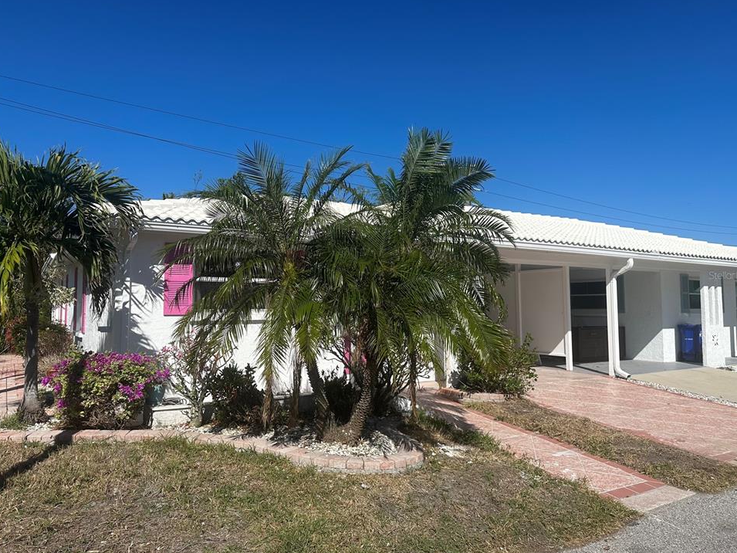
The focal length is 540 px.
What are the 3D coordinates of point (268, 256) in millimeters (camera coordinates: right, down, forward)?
(-1120, -220, 6022)

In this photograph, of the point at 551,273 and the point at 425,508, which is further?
the point at 551,273

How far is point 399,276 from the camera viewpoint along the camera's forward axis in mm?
5349

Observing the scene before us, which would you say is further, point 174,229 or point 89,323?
point 89,323

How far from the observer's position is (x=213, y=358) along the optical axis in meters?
6.99

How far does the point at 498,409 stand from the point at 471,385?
1.12m

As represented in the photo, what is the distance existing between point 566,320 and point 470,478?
28.1 feet

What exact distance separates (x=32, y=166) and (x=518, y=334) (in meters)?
11.4

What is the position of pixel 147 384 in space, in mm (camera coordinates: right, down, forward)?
(-2668, 1300, 6507)

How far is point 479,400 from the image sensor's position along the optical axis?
31.7ft

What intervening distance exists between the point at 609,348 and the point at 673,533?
872 centimetres

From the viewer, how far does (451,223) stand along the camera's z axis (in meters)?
6.49

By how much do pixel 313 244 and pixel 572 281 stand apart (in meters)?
12.2

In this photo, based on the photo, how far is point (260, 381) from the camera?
760cm

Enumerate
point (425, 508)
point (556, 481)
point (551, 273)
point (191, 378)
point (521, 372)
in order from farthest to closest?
point (551, 273)
point (521, 372)
point (191, 378)
point (556, 481)
point (425, 508)

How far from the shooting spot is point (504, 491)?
17.2 ft

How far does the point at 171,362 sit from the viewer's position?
7.23 meters

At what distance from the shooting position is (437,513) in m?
4.60

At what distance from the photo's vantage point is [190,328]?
697 cm

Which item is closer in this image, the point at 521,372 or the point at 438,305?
the point at 438,305

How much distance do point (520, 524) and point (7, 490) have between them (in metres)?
4.27

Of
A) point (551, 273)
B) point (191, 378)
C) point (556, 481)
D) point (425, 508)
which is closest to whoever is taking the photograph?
point (425, 508)

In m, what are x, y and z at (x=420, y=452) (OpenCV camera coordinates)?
(0.60, 2.00, 6.18)
